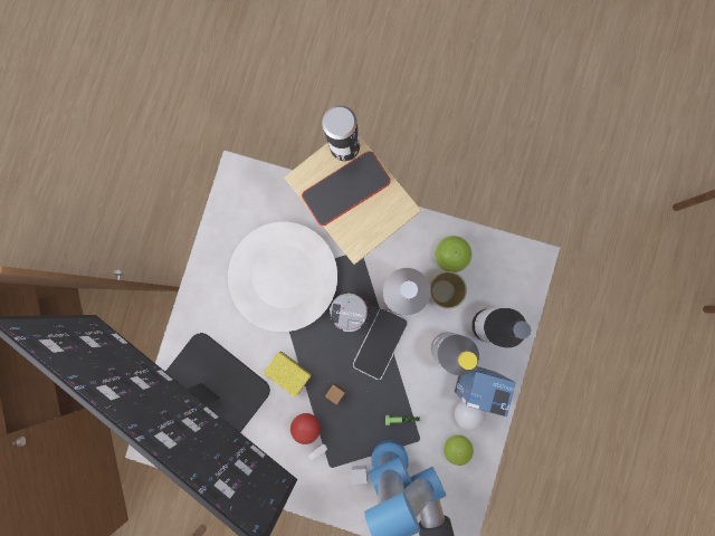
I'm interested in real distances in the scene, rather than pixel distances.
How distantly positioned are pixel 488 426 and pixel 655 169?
1338mm

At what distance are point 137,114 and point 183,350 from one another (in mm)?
1251

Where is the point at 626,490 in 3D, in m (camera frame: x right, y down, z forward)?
(0.941, 0.780, 1.974)

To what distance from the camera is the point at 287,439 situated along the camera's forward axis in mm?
1263

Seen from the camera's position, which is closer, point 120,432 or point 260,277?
point 120,432

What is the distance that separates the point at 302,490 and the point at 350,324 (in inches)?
15.86

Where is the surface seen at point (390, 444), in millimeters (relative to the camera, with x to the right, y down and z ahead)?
(71, 382, 1216)

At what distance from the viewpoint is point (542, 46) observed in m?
2.11

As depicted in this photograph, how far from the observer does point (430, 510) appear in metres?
1.10

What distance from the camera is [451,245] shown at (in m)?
1.21

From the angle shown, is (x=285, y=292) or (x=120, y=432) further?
(x=285, y=292)

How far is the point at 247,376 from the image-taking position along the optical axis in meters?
1.27

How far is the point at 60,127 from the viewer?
2164 millimetres

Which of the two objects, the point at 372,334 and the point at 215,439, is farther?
the point at 372,334

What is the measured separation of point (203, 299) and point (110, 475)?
3.572ft

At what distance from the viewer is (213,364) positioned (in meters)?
1.27

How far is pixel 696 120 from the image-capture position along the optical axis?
2.06 meters
